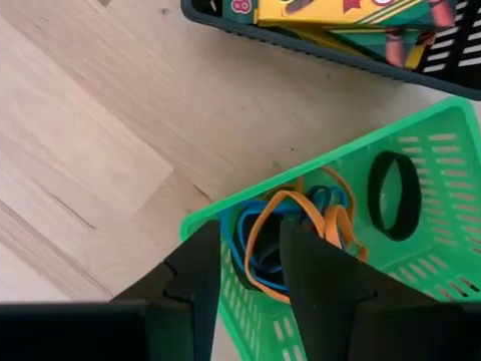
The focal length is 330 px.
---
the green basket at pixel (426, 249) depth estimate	22 centimetres
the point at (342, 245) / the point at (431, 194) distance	6 centimetres
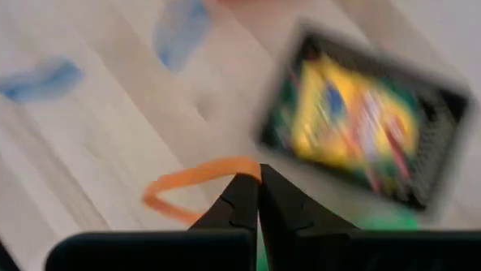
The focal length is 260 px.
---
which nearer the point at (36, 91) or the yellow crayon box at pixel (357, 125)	The yellow crayon box at pixel (357, 125)
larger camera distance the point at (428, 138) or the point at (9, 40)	The point at (9, 40)
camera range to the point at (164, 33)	28 centimetres
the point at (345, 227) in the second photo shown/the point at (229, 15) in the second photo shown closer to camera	The point at (345, 227) in the second photo shown
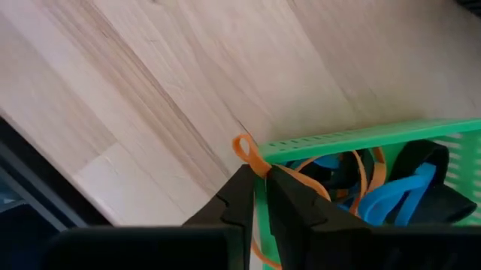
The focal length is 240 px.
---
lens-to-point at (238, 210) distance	7 centimetres
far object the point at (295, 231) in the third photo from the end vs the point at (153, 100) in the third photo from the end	The point at (153, 100) in the third photo from the end
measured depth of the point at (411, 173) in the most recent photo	16 centimetres
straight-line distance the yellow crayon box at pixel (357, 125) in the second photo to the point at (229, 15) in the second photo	17 centimetres
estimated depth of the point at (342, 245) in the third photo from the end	20 centimetres
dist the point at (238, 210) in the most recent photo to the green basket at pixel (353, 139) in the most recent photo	9 centimetres
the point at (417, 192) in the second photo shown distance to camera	22 centimetres
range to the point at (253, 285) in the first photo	19 centimetres
